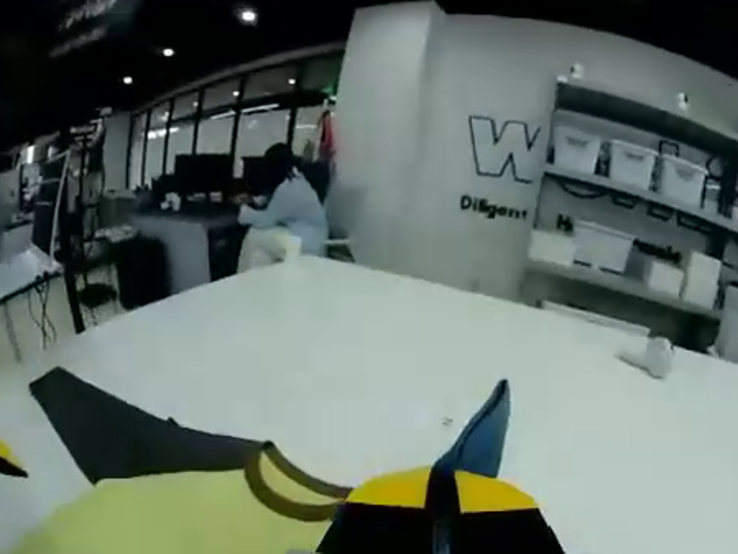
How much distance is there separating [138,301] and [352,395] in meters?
2.650

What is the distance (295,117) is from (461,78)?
2022mm

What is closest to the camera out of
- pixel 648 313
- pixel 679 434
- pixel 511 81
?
pixel 679 434

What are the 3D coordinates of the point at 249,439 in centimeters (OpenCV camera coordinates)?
(-14.8, 18.3, 36.0)

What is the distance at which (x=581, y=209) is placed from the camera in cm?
210.5

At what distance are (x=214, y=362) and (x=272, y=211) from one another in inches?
69.35

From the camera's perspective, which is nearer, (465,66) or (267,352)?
(267,352)

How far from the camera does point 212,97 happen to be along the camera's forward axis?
4175 mm

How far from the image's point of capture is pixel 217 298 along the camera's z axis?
77.4 centimetres

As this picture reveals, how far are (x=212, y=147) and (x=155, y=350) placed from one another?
181.96 inches

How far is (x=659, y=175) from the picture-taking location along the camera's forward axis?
4.532 ft

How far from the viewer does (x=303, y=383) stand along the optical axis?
0.489 m

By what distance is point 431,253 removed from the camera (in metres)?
2.700

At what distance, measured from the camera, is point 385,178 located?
252.4 cm

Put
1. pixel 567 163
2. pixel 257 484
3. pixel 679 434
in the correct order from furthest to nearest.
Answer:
pixel 567 163, pixel 679 434, pixel 257 484

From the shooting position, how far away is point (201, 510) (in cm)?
25.5

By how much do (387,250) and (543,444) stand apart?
7.575ft

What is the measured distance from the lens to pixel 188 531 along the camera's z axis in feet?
0.747

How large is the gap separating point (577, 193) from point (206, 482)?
2564 millimetres

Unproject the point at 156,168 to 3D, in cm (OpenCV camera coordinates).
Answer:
(-368.9, -189.1, 495.6)

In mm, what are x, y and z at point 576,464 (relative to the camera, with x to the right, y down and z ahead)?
(249, 232, 329)

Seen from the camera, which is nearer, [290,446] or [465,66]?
[290,446]
